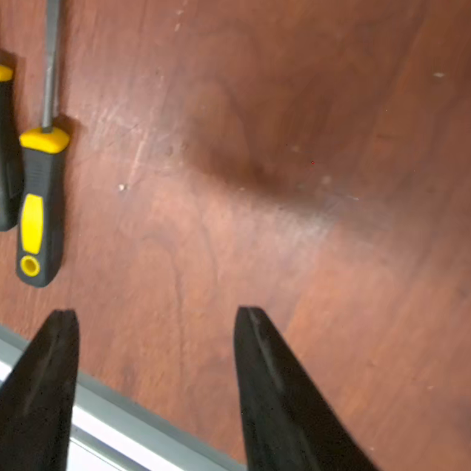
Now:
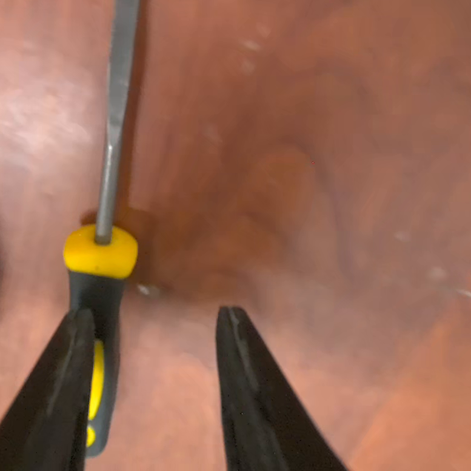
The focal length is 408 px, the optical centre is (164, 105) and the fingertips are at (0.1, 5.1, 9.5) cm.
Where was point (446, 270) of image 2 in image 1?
[333, 177]
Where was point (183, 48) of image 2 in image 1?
[137, 17]
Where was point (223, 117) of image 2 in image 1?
[165, 62]
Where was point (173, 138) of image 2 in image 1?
[134, 78]
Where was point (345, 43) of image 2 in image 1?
[239, 8]
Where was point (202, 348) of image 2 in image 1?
[162, 236]
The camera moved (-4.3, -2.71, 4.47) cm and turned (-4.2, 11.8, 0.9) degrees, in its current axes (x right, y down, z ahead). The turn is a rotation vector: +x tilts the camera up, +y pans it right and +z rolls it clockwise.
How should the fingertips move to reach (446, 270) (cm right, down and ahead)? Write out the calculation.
Same point in image 1: (333, 177)
Lens distortion: small
Without the rotation = (333, 177) rotated by (4.2, -11.8, -0.9) degrees = (241, 141)
Shift in x = 241 − 446 = -205 px
Pixels from centre = 241 − 164 = 77 px
Depth = (focal length × move right − pixels from centre × move ahead) ÷ shift = (408 × (-4.3) − 77 × 4.47) ÷ (-205) = (-1754.4 − 344.19) ÷ (-205) = -2098.59 ÷ (-205) = 10.2 cm
Right of the camera ≈ 7.1 cm
Down from the camera ≈ 3.9 cm
Offset = (right, down, depth) − fingertips = (7.1, 3.9, 10.2) − (0.1, 5.1, 9.5) = (7.0, -1.2, 0.7) cm
Between the fingers? no
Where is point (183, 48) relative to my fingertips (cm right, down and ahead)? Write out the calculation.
Same point in image 1: (137, 17)
Lens distortion: small
Without the rotation = (137, 17) rotated by (4.2, -11.8, -0.9) degrees = (47, -18)
Shift in x = 47 − 183 = -136 px
Pixels from centre = 47 − 164 = -117 px
Depth = (focal length × move right − pixels from centre × move ahead) ÷ shift = (408 × (-4.3) − (-117) × 4.47) ÷ (-136) = (-1754.4 − (-522.99)) ÷ (-136) = -1231.41 ÷ (-136) = 9.1 cm
Right of the camera = (x − centre x) × depth ÷ focal length = (183 − 164) × 9.1 ÷ 408 = 0.4 cm
Down from the camera = (y − centre y) × depth ÷ focal length = (48 − 105) × 9.1 ÷ 408 = -1.3 cm
Offset = (right, down, depth) − fingertips = (0.4, -1.3, 9.1) − (0.1, 5.1, 9.5) = (0.3, -6.4, -0.4) cm
Between the fingers? no
